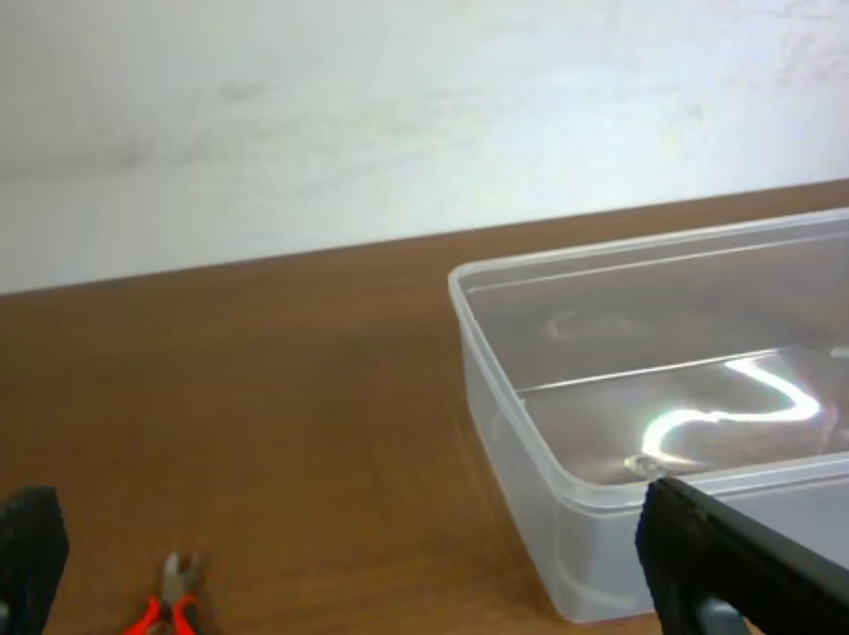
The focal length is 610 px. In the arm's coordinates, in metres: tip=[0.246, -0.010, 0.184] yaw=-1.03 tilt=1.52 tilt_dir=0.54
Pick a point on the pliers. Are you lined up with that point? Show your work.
Pliers: at (173, 600)
Spot straight below the gripper: below the image
Gap right in the image ≈ -0.105 m
Gap up in the image ≈ 0.118 m
Image right, in the arm's axes = (cos(yaw), sin(yaw)) = (cos(-1.03), sin(-1.03)) = (0.515, -0.857)
Image up, in the arm's axes = (-sin(yaw), cos(yaw)) = (0.857, 0.515)
Move = gap right × image right + gap up × image up = -0.105 × (0.515, -0.857) + 0.118 × (0.857, 0.515) = (0.047, 0.151) m
Goal = tip + move = (0.246, -0.010) + (0.047, 0.151) = (0.293, 0.141) m
Length of the move = √(0.047² + 0.151²) = 0.158 m
Lined up (within 0.02 m)? 0.158 ≥ 0.02, so no
